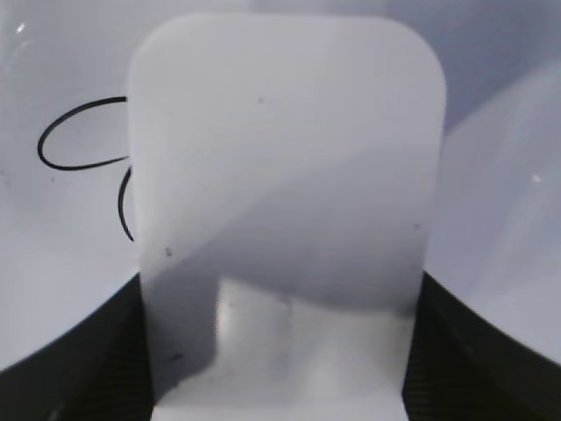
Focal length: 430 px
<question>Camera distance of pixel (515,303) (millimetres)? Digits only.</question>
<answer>189</answer>
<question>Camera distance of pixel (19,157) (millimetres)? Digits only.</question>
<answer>167</answer>
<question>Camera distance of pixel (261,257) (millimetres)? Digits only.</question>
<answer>93</answer>
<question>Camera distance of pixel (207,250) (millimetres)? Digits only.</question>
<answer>92</answer>
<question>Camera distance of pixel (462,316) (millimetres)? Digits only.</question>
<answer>87</answer>
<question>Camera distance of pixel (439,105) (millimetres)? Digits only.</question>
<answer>86</answer>
